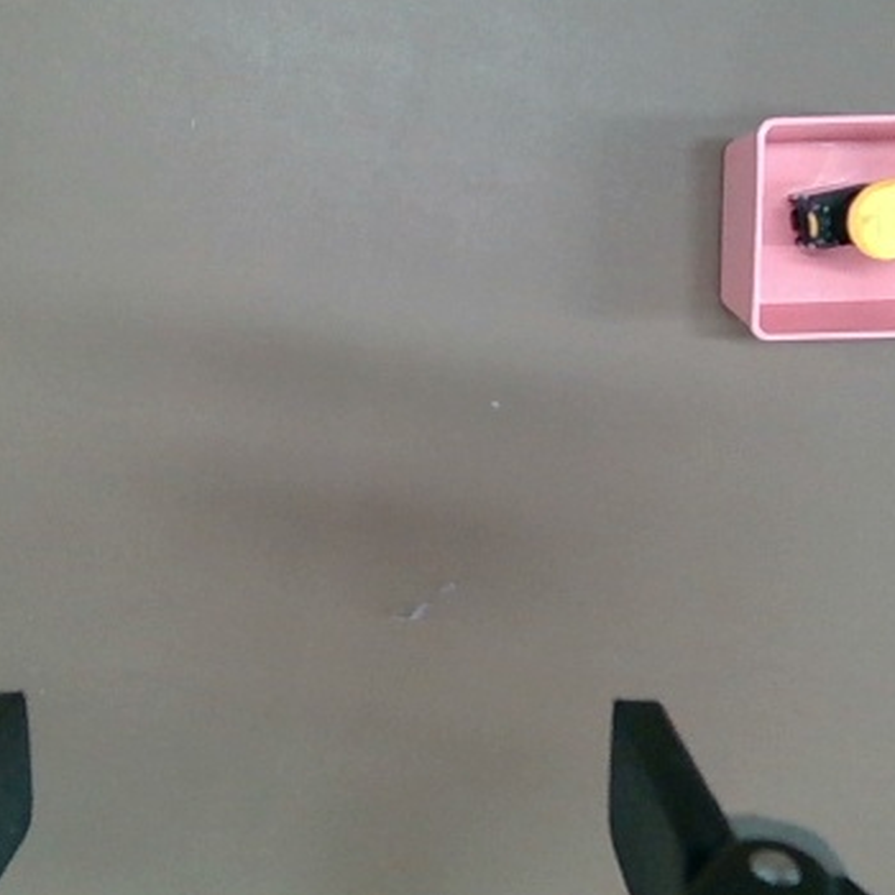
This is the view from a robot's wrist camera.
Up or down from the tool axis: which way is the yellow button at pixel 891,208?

Up.

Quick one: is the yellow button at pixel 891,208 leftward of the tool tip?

no

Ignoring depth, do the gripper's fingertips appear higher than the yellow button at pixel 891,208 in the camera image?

No.

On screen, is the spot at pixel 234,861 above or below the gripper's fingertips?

Below.

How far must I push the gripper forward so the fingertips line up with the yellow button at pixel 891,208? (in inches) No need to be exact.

Approx. 13 inches.

